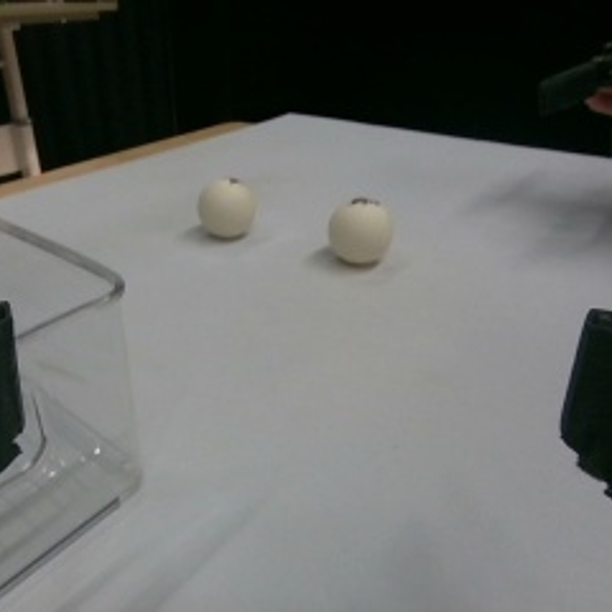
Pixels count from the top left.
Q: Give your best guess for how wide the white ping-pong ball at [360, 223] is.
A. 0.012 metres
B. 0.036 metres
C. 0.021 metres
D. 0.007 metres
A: B. 0.036 metres
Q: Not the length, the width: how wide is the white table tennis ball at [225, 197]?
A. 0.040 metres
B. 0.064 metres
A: A. 0.040 metres
